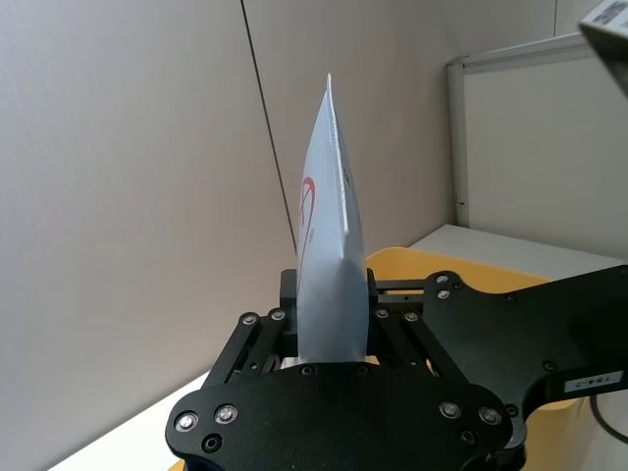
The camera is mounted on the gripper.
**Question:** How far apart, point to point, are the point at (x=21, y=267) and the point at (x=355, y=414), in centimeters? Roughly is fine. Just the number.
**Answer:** 42

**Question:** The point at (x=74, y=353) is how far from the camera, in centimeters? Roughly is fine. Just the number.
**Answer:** 44

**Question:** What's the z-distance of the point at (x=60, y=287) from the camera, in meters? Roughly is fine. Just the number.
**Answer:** 0.42

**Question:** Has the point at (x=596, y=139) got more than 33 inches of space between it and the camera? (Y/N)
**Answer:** N.

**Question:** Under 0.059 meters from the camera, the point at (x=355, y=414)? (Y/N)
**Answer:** N.

